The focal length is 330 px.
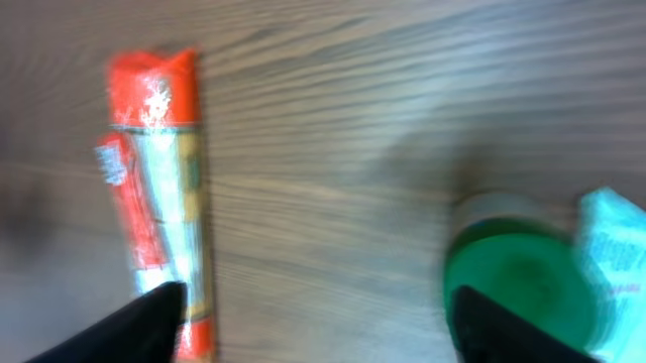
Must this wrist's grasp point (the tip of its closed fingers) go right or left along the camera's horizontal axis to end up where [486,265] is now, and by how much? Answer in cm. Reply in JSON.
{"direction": "right", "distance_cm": 7.4}

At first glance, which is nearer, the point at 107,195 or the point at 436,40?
the point at 436,40

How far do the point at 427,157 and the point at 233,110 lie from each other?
6.43 inches

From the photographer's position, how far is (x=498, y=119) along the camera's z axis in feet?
0.677

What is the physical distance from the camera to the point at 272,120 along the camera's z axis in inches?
10.54

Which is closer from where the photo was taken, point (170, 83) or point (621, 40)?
point (621, 40)

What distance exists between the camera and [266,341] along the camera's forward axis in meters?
0.314

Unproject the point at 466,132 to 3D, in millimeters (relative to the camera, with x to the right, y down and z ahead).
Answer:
(96, -31, 215)

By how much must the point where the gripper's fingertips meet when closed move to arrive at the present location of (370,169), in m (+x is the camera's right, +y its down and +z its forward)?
(0.038, -0.042, 0.149)

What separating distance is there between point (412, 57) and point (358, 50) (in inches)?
1.48

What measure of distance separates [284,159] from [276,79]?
64mm

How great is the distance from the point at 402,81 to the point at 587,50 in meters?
0.104

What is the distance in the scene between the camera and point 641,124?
0.181 m

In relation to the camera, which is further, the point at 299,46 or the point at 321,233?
the point at 321,233

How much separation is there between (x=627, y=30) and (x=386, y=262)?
0.656 feet

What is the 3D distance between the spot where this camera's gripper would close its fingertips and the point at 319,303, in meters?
0.202

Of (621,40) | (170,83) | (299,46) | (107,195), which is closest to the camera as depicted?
(621,40)

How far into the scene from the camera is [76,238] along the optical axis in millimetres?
401

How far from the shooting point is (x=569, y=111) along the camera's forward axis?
19.1 centimetres

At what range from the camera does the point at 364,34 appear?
22.7 cm

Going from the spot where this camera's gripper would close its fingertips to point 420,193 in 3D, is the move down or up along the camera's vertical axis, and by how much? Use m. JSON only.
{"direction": "up", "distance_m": 0.026}

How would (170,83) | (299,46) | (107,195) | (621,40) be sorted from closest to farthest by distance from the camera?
(621,40)
(299,46)
(170,83)
(107,195)

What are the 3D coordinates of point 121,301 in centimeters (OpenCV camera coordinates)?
(-23.9, 14.7, 39.0)

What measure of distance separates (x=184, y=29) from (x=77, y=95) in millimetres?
166

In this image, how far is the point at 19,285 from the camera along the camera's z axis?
0.474 meters

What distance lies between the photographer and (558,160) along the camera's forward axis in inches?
7.80

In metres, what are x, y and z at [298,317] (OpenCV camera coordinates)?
(-0.020, 0.124, 0.295)
